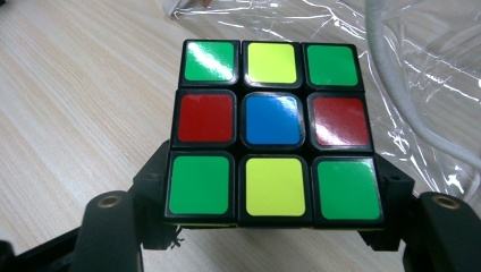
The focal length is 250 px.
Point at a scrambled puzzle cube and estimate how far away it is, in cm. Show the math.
Pixel: (272, 130)
Edges: (172, 132), (370, 135)
Apparent size = √((370 - 172)² + (135 - 132)²) = 198 px
Actual size ≈ 5.2 cm
Depth = focal length × actual size / apparent size = 250 × 5.2 / 198 = 6.6 cm
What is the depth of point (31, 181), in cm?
15.3
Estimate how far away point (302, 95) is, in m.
0.069
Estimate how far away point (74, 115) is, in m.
0.170
